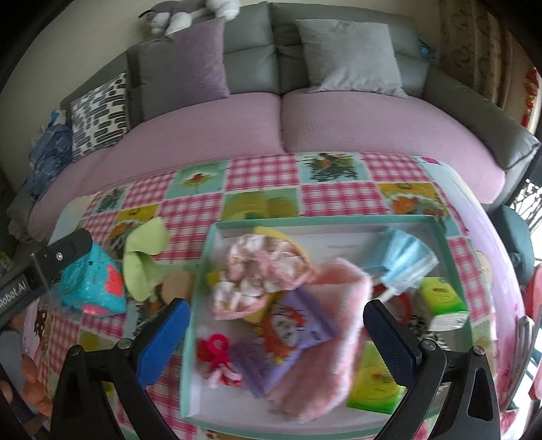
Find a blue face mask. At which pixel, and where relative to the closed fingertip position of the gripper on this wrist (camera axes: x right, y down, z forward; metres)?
(407,257), offset (0.142, -0.016, 0.063)

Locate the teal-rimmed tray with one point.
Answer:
[203,257]

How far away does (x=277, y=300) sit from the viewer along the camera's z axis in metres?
0.18

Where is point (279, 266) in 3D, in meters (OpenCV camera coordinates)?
(0.005, 0.024, 0.179)

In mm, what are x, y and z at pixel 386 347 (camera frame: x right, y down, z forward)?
(49, 47, 73)

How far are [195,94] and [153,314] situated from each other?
0.80 m

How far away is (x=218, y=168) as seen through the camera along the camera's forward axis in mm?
376

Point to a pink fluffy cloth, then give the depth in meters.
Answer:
[339,305], 0.152 meters

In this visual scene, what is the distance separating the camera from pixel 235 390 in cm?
16.8

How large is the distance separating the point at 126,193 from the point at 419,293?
556 millimetres

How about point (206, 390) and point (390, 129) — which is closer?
point (206, 390)

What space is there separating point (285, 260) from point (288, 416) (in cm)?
15.6

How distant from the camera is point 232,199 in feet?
1.06

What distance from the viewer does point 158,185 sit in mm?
377

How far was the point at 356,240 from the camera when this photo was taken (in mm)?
243

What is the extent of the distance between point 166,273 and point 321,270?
20.7 centimetres

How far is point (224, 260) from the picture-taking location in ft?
0.85

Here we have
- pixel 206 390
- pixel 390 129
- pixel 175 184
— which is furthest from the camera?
pixel 390 129

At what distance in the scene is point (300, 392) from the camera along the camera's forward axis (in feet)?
0.49

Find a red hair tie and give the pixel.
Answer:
[213,349]

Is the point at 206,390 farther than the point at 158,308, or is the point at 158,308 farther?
the point at 158,308
